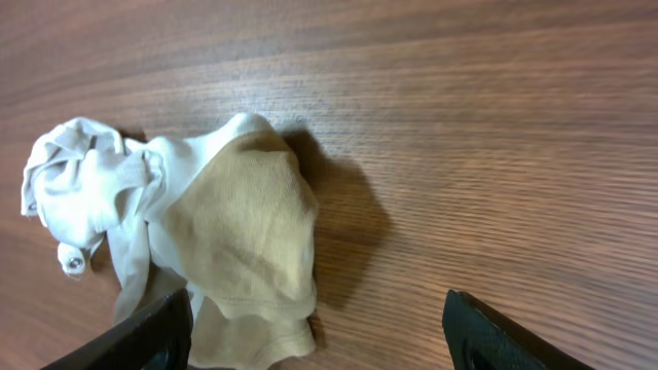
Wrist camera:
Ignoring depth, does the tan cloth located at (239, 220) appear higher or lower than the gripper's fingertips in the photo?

higher

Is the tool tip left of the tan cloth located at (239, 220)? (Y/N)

N

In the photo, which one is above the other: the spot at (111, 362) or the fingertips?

the fingertips

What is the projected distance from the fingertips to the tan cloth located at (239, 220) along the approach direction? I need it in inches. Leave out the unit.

2.5

